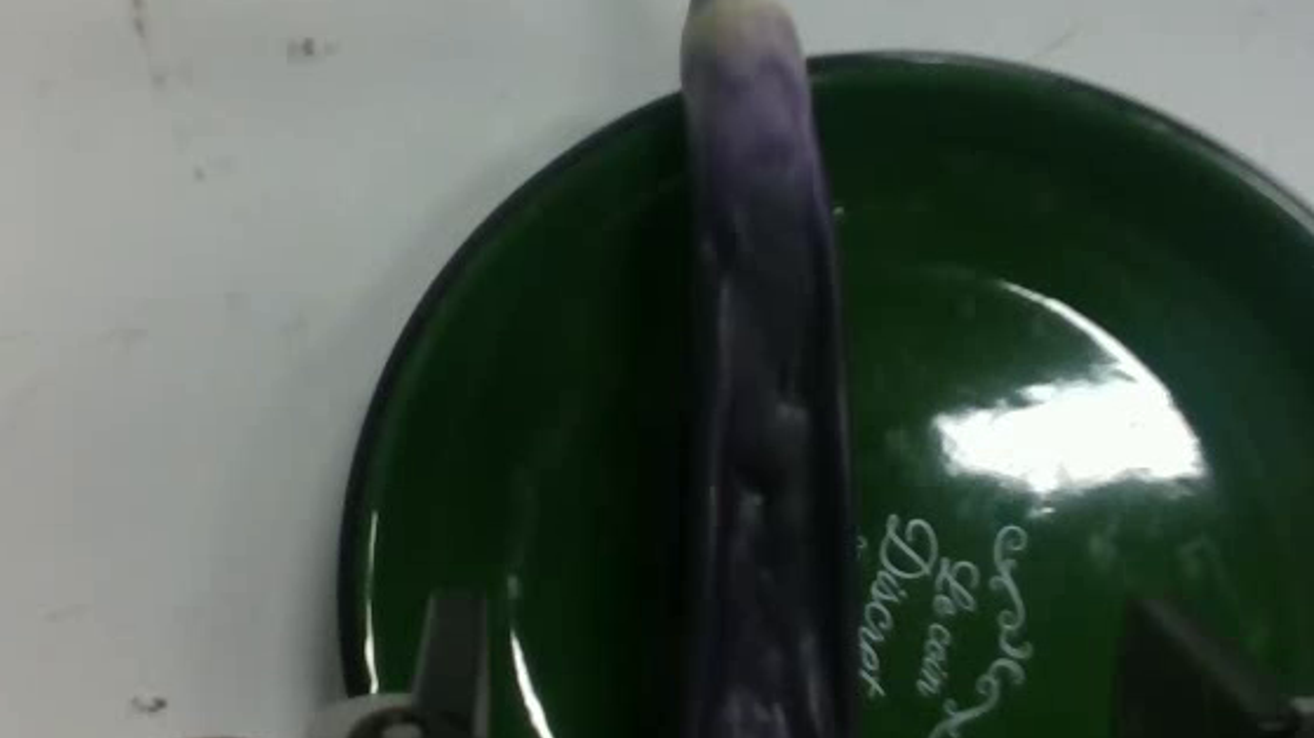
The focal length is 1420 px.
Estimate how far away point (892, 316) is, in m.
0.31
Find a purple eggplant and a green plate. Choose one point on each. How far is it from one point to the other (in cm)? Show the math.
Purple eggplant: pixel (767, 725), depth ≈ 25.4 cm
Green plate: pixel (1082, 285), depth ≈ 31.2 cm
Difference across the image ≈ 11.2 cm
Depth difference = 31.2 - 25.4 = 5.8 cm
Distance = √(difference across the image² + depth difference²) = √(11.2² + 5.8²) = 12.6 cm
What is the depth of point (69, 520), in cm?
31.3
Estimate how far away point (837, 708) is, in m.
0.26
